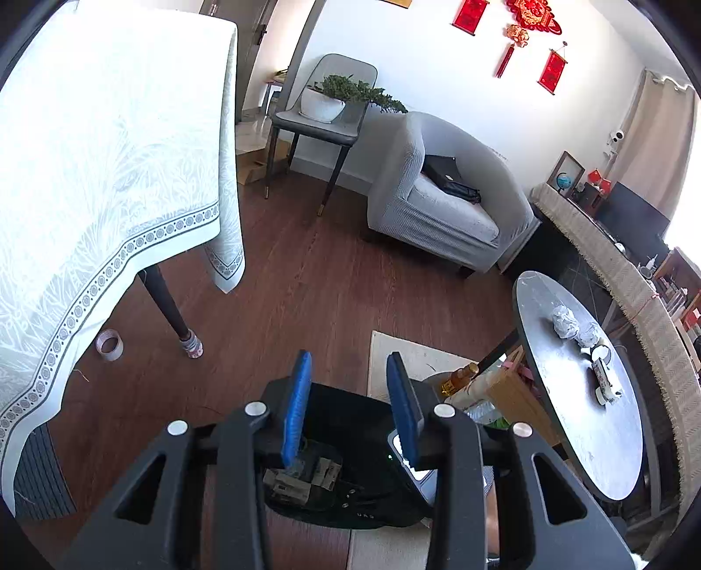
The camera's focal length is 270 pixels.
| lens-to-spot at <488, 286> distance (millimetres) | 1454 |
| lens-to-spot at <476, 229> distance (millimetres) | 1090 |
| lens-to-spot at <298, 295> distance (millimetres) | 911 |
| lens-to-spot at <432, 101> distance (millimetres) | 1221 |
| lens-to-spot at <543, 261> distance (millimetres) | 1466 |
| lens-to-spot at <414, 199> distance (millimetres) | 1039 |
